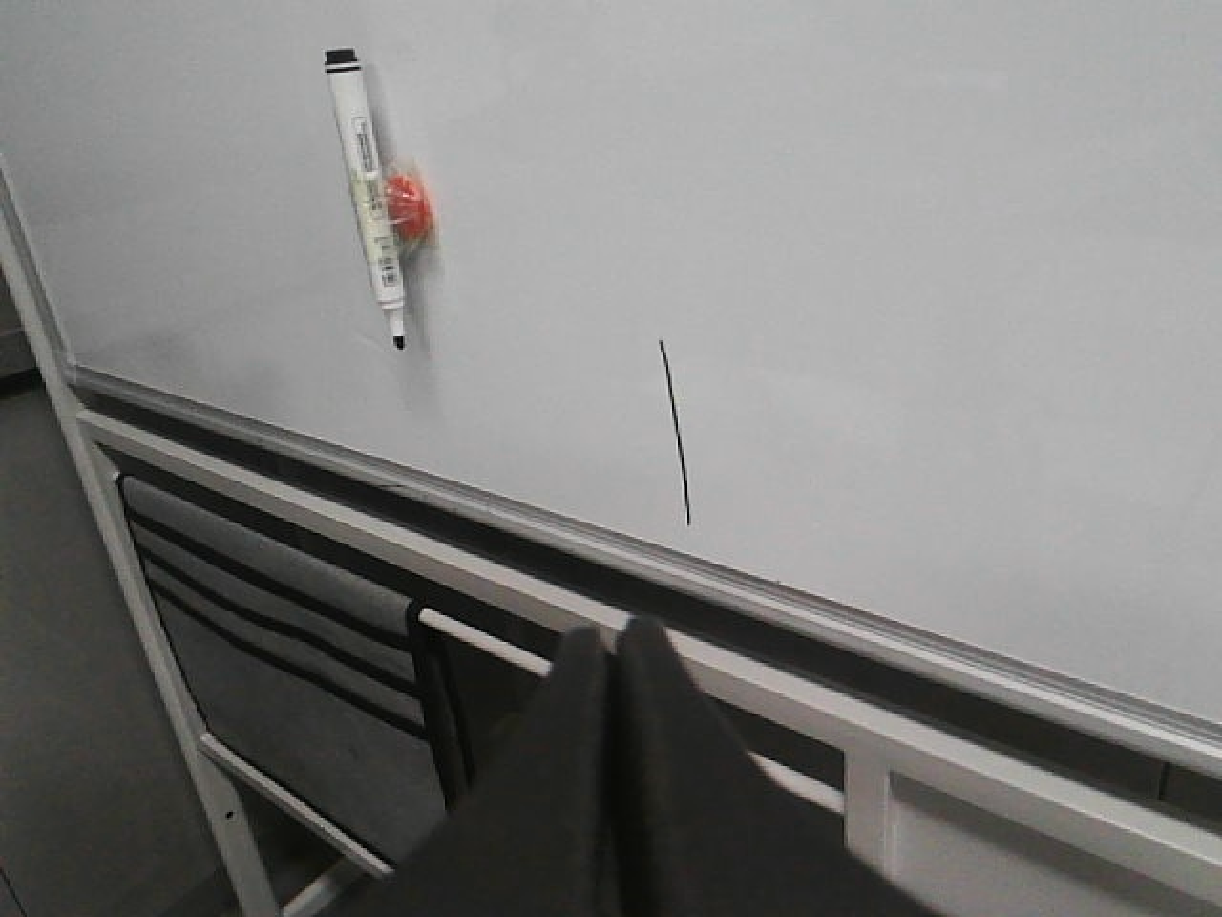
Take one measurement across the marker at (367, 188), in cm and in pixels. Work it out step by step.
Actual span: about 13.4 cm
Edges: (339, 50), (401, 347)
Span in the image = sqrt((401 - 339)^2 + (347 - 50)^2) = 303 px
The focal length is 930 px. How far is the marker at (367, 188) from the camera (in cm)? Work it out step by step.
Distance = focal length * actual span / span in the image = 930 * 13.4 / 303 = 41.1 cm
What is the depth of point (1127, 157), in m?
0.260
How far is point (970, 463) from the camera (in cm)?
32.2
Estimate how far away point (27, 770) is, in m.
0.965
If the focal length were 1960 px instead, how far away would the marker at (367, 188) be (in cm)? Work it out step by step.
Distance = focal length * actual span / span in the image = 1960 * 13.4 / 303 = 86.7 cm
